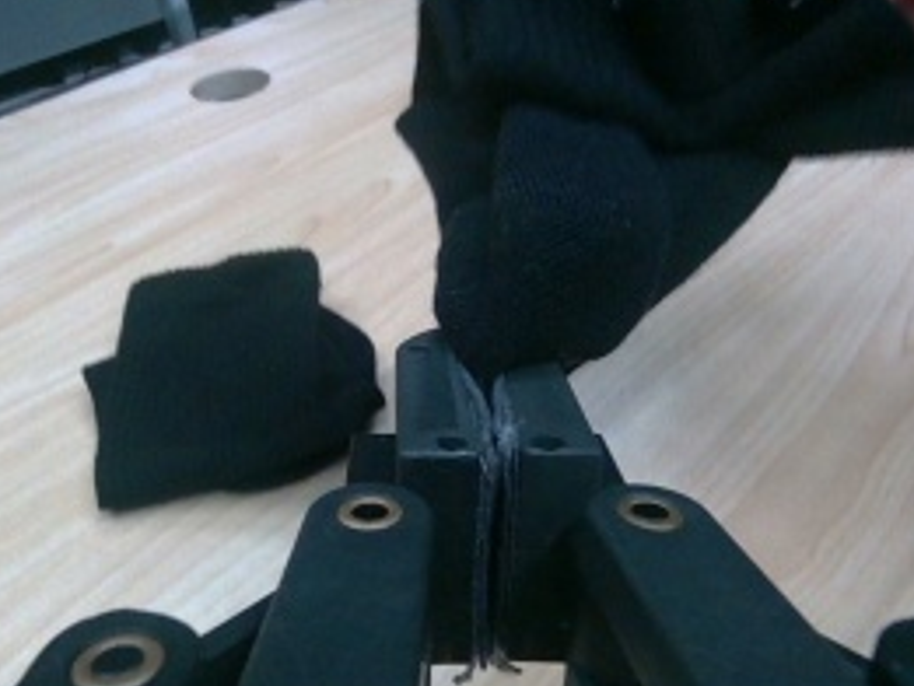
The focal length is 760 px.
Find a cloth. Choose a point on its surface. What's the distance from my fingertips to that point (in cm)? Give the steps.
Where the fingertips would meet: at (460, 418), depth ≈ 11.4 cm
Cloth: at (232, 390), depth ≈ 23.5 cm
Ahead = object depth - fingertip depth = 23.5 - 11.4 = 12.1 cm
Right of the fingertips ≈ -6.0 cm
Down from the fingertips ≈ -0.1 cm
Distance = √(ahead² + right² + down²) = √(12.1² + (-6.0)² + (-0.1)²) = 13.5 cm
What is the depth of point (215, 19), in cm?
213.7
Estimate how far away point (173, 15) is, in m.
1.662
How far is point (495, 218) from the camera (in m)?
0.118
